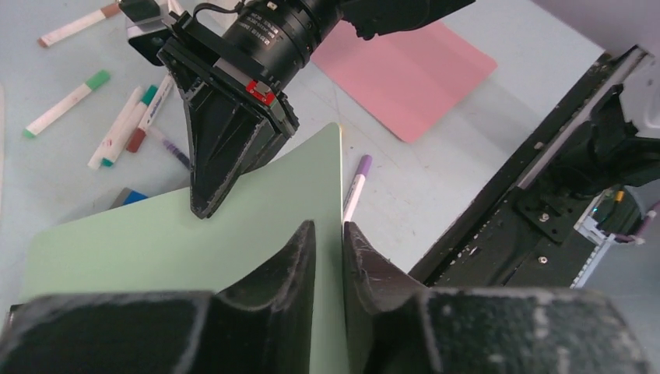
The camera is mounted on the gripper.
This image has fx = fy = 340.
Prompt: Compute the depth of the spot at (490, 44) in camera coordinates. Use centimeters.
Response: around 53.9 centimeters

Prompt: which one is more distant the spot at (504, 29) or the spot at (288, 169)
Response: the spot at (504, 29)

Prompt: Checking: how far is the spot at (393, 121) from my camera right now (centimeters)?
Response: around 46.2 centimeters

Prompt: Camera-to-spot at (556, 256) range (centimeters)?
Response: around 40.3 centimeters

